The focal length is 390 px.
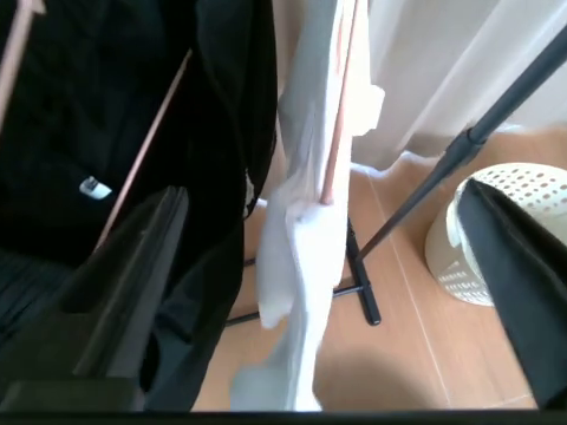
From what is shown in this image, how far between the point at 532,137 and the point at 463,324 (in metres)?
0.73

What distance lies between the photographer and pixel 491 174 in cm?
102.6

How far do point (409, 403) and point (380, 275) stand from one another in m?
0.38

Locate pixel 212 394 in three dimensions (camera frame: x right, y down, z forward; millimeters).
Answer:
(-207, 532, 1113)

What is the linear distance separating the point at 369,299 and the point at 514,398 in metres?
0.50

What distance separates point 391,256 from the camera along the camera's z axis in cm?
124.7

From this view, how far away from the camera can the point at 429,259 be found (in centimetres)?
117.3

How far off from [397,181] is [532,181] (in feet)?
1.36

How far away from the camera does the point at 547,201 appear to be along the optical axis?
106.8 cm

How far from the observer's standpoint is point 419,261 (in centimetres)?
123.6

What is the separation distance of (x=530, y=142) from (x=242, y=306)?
1.16 metres

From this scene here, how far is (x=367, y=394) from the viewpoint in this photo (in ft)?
3.59

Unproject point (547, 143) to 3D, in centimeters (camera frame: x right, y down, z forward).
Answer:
(95.2, -24.9, 133.3)

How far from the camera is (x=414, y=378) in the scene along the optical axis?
1.10 meters

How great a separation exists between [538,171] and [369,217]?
1.661 ft

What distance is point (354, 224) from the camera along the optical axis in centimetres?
127.6

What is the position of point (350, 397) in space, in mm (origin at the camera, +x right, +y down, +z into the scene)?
(195, 536, 1095)

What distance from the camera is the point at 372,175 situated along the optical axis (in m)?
1.34
